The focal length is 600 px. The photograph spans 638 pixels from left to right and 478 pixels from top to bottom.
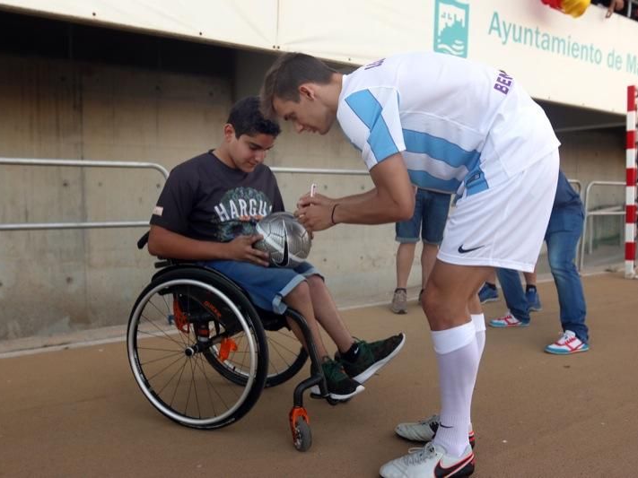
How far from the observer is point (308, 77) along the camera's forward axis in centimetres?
200

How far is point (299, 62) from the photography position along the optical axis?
6.67 feet

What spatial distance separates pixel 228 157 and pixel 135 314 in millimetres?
797

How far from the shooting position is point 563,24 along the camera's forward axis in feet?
23.1

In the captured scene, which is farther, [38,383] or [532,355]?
[532,355]

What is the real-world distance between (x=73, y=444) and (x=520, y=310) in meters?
3.10

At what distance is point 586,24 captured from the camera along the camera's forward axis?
7355 mm

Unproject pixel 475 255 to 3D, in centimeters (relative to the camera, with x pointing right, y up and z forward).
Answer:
(51, -5, 195)

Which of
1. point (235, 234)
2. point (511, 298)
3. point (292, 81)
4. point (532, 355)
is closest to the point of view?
point (292, 81)

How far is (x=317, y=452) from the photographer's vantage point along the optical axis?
230 centimetres

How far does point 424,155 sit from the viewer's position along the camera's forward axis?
6.56ft

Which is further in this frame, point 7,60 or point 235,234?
point 7,60

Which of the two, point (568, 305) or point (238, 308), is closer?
point (238, 308)

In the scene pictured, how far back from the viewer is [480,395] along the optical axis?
9.49 ft

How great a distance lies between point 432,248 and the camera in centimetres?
493

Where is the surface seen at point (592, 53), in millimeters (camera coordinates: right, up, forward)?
(3401, 2308, 7409)

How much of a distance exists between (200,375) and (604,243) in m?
7.46

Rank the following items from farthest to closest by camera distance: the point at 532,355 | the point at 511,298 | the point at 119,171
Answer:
1. the point at 119,171
2. the point at 511,298
3. the point at 532,355

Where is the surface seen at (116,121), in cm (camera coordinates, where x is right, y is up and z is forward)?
(-172, 100, 508)

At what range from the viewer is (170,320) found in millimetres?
3404

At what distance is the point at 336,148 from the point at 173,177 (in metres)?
4.06

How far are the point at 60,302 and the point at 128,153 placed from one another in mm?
1362

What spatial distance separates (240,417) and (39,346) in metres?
1.89
